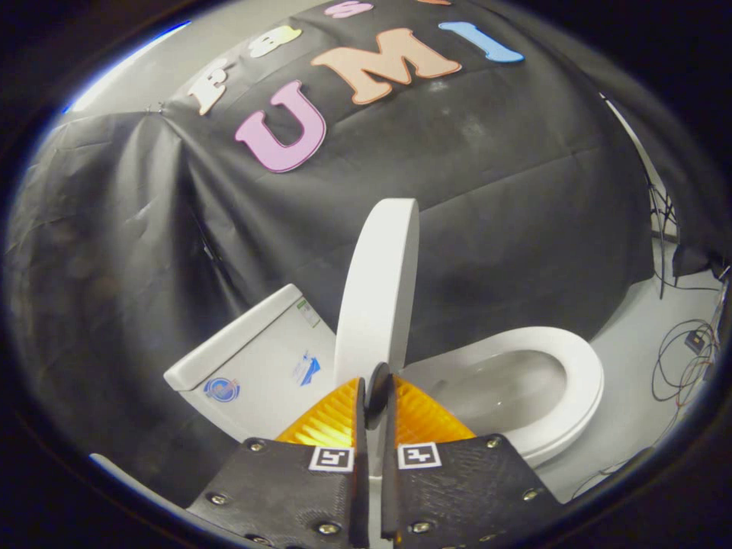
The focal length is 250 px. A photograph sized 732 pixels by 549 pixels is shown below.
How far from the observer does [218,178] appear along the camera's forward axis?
752 mm

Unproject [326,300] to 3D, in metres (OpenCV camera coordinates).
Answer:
(-0.133, 0.101, 0.833)

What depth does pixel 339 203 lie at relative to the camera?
0.69 metres

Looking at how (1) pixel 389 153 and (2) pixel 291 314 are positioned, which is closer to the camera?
(2) pixel 291 314

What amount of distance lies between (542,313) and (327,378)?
0.63 meters

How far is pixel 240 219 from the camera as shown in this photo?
2.541 feet

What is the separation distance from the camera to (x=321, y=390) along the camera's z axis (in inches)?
16.05

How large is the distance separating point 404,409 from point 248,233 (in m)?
0.83

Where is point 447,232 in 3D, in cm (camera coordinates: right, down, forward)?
(21.0, -12.8, 62.0)

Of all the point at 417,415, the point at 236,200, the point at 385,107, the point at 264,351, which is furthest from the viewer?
the point at 236,200

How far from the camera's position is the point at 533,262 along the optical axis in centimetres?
56.3

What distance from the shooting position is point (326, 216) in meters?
0.72

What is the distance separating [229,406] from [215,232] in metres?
0.69

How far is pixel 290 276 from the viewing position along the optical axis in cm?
82.1

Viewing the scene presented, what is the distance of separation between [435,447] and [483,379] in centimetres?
42.7

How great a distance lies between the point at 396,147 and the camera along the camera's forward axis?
582 mm

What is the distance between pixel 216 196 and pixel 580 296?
49.47 inches

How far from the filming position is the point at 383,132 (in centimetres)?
57.4

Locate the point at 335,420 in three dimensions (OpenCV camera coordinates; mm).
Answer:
(-14, 73, 91)

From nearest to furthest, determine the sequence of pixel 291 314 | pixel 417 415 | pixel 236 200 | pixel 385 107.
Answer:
pixel 417 415, pixel 291 314, pixel 385 107, pixel 236 200

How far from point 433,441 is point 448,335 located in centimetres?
71.6

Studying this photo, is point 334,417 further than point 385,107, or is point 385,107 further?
point 385,107

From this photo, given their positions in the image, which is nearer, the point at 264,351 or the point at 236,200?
the point at 264,351
